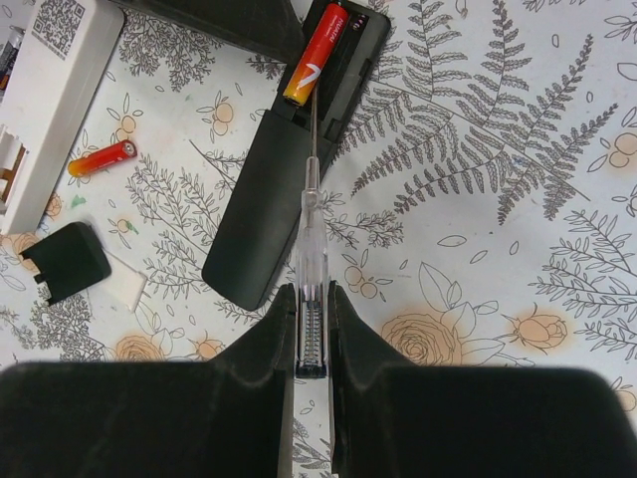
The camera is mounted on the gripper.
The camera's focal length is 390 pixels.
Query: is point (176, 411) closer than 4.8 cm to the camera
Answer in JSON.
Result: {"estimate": true}
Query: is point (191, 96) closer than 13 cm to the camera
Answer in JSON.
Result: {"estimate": false}
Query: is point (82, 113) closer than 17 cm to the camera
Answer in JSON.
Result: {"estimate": false}
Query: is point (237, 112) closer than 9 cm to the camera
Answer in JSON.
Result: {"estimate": false}
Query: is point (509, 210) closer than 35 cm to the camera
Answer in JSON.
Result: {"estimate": true}
